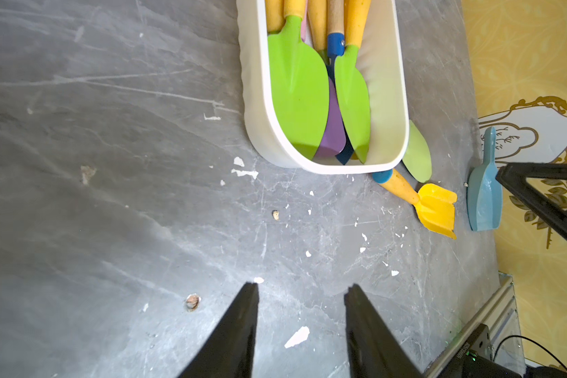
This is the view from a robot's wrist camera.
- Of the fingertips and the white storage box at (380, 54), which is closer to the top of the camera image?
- the white storage box at (380, 54)
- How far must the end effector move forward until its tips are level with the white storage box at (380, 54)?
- 21.4cm
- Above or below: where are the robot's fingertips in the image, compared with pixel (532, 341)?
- above
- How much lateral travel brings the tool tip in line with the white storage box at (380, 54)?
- 9.4cm to the right
